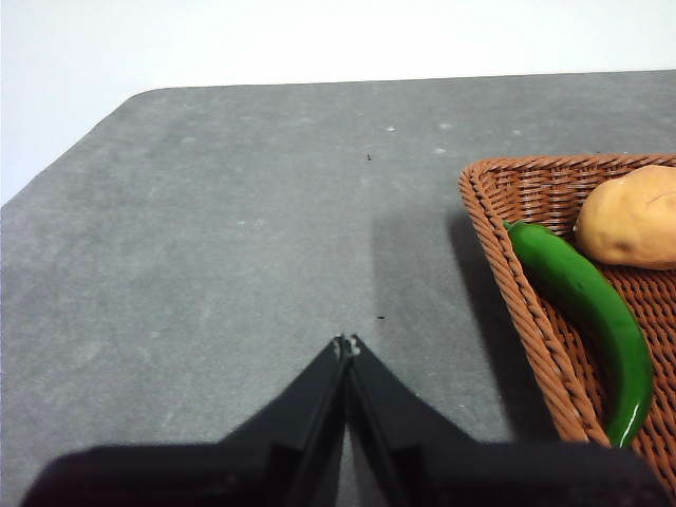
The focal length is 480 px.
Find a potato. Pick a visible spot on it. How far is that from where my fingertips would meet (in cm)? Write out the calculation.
Where the fingertips would meet: pixel (349, 369), depth ≈ 12.3 cm
Potato: pixel (634, 217), depth ≈ 28.2 cm
Forward = object depth - fingertip depth = 28.2 - 12.3 = 15.9 cm
Right of the fingertips ≈ 16.8 cm
Down from the fingertips ≈ -5.1 cm
Straight-line distance = √(forward² + right² + down²) = √(15.9² + 16.8² + (-5.1)²) = 23.7 cm
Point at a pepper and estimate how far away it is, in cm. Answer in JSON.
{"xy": [587, 313], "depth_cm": 25.5}
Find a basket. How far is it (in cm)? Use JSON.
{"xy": [528, 317], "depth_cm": 21.3}
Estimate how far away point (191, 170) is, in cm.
48.6
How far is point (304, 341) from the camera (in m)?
0.289
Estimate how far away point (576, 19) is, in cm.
68.1
